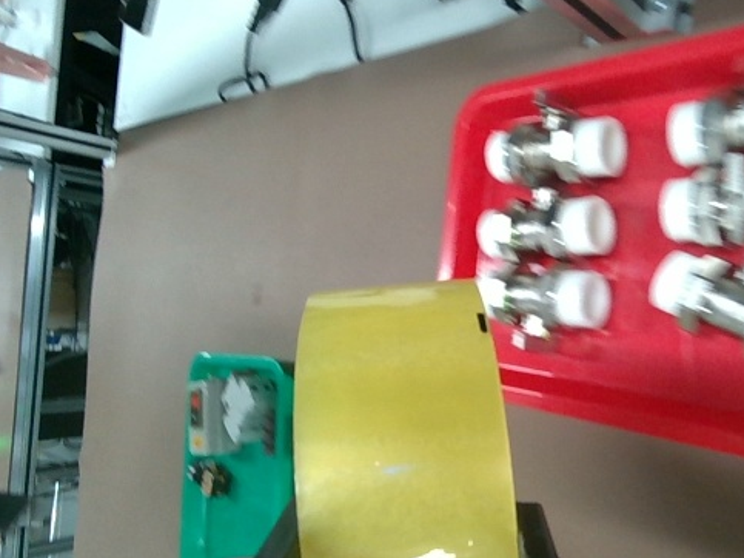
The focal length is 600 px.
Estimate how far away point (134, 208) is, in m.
1.151
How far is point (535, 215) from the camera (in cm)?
45.3
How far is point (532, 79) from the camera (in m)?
0.485
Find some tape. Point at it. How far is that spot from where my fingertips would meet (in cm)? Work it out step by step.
Where the fingertips would meet: pixel (420, 532), depth ≈ 16.4 cm
Tape: pixel (402, 481), depth ≈ 12.6 cm
Forward = object depth − fingertip depth = 12.6 − 16.4 = -3.8 cm
Right of the fingertips ≈ -0.1 cm
Down from the fingertips ≈ -2.5 cm
Straight-line distance = √(forward² + right² + down²) = √((-3.8)² + (-0.1)² + (-2.5)²) = 4.5 cm
